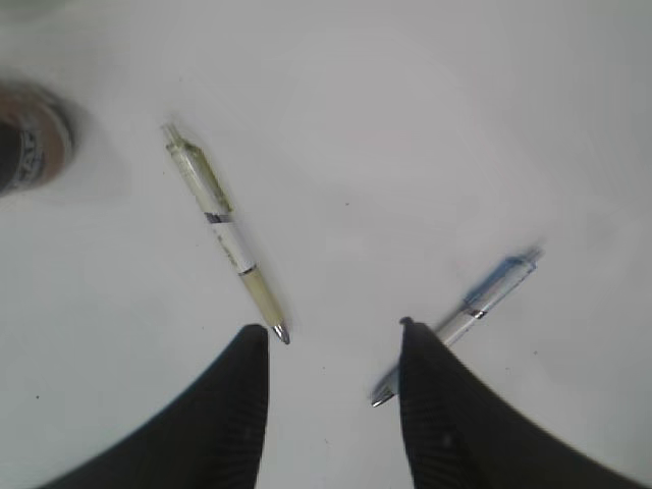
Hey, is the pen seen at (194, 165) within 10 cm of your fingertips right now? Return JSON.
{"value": false}

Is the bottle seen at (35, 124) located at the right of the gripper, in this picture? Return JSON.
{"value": false}

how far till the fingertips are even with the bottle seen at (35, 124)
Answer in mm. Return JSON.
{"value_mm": 125}

